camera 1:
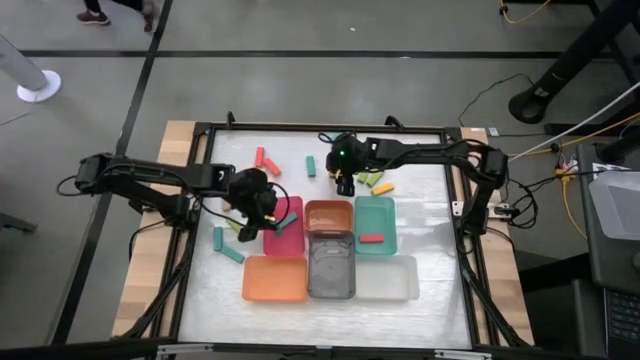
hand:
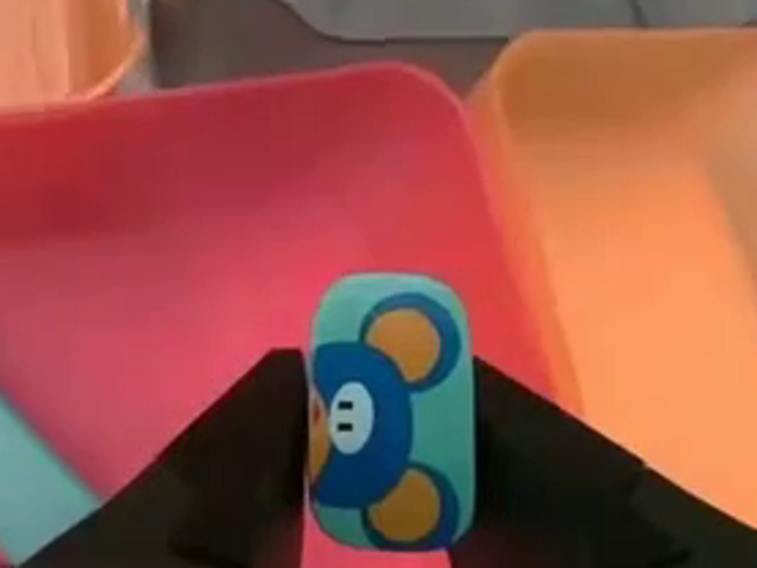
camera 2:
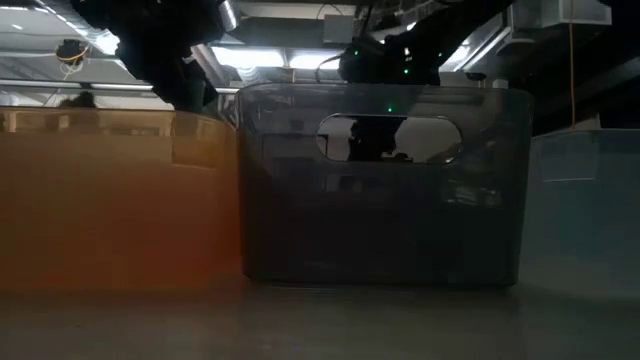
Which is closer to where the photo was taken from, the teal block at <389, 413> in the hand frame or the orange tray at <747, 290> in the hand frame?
The teal block is nearer the lens.
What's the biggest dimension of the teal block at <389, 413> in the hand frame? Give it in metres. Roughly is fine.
I'd say 0.03 m.
